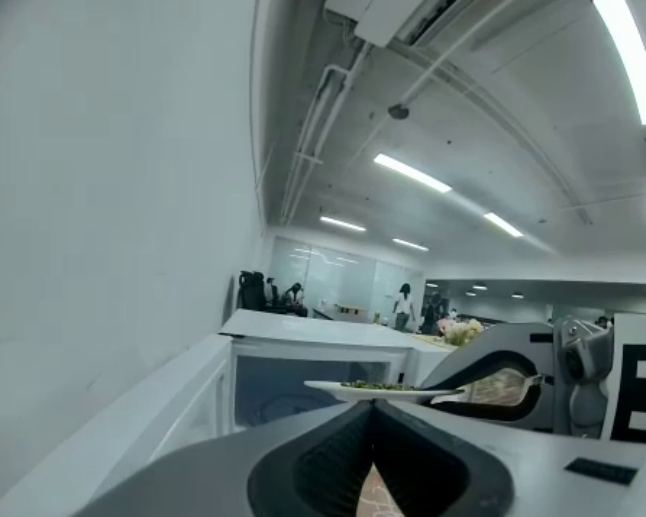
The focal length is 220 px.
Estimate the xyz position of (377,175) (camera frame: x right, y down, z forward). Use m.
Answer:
(0.982, -1.594, 4.023)

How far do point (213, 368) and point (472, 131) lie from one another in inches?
139.68

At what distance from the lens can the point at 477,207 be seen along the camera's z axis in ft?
12.346

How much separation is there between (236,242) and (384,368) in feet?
6.809

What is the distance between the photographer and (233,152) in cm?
134.5

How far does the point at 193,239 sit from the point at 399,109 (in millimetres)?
1967

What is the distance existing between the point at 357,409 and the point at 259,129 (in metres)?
2.183

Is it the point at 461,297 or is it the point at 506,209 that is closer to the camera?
the point at 506,209

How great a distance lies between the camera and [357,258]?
5.438m

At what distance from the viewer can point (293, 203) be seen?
14.397 feet

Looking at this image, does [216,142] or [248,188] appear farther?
[248,188]

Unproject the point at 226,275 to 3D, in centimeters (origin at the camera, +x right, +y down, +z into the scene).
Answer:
(-86.9, 13.8, 194.9)

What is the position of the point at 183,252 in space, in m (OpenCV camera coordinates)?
(-0.607, -0.040, 0.911)

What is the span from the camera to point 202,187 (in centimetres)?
98.7

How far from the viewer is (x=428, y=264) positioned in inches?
208.98

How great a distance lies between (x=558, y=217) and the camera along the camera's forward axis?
2.725 meters

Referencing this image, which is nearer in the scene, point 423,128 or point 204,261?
point 204,261

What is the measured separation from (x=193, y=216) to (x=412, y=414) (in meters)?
1.117

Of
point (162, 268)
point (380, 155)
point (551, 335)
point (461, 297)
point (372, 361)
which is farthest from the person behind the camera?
point (461, 297)

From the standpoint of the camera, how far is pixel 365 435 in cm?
8.1

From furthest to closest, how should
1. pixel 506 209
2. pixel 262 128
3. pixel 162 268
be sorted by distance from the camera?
pixel 506 209 → pixel 262 128 → pixel 162 268

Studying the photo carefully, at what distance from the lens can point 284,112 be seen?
8.702ft

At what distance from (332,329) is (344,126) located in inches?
135.80
